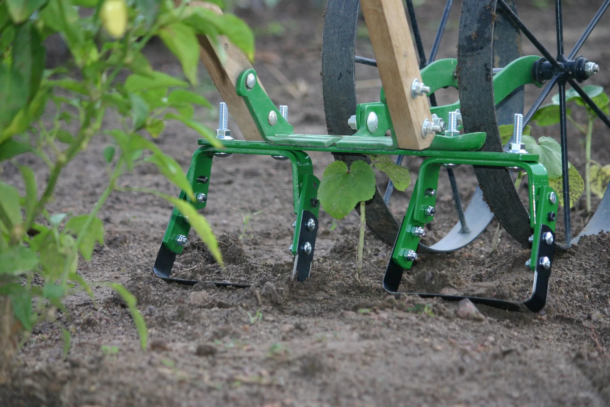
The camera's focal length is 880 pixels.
Prompt: Jaw opening for the silver bolt at (517, 136) (inches)?
Response: 0.4 in

Prompt: Grasp planning: width of the metal rod spoke at (565, 164) (inches)?
Response: 0.3 in

Prompt: Any idea how far the green plant stalk at (588, 165) is from the black curved hoe blade at (500, 304) (inches)?
Response: 17.1 in

Prompt: What is the longest measurement of the green plant stalk at (588, 165) (inches)?
Response: 4.9 in

Prompt: Roughly how far is the silver bolt at (517, 136) from the metal rod spoke at (565, 164) in the actual scene (inches)?
Response: 6.1 in

Prompt: Report the depth value at the green plant stalk at (588, 165). Measure in inches.
Response: 45.1 in

Prompt: Decide: the black curved hoe blade at (500, 304) or the metal rod spoke at (565, 164), larger in actual size.
Response: the metal rod spoke

